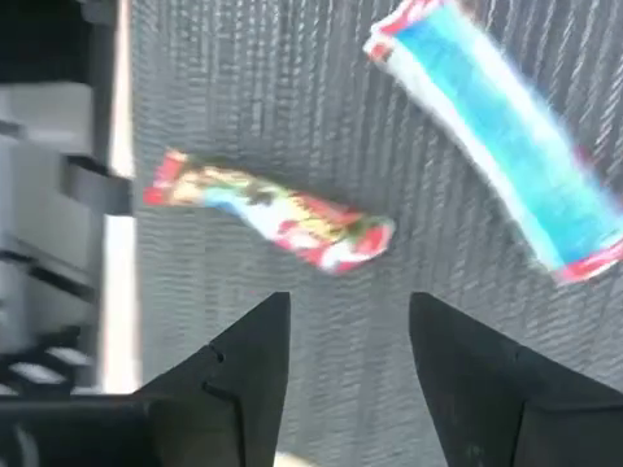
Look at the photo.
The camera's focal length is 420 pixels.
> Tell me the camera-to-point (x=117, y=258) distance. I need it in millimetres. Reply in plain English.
Its depth is about 293 mm.
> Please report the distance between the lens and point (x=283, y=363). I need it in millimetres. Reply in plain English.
Approximately 93 mm.
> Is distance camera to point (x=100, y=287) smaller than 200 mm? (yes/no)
No.
